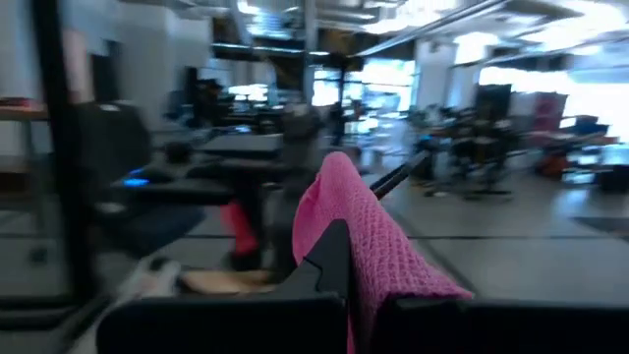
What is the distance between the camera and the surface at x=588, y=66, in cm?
That's 510.6 cm.
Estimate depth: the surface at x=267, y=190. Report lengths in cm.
95.1 cm, roughly.
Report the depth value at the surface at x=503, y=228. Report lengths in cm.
The depth is 331.6 cm.
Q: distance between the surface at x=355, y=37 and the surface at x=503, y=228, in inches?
About 160.3 in apart.
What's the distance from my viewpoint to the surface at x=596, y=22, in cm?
Looks like 486.3 cm.
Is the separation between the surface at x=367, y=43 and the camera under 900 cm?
yes
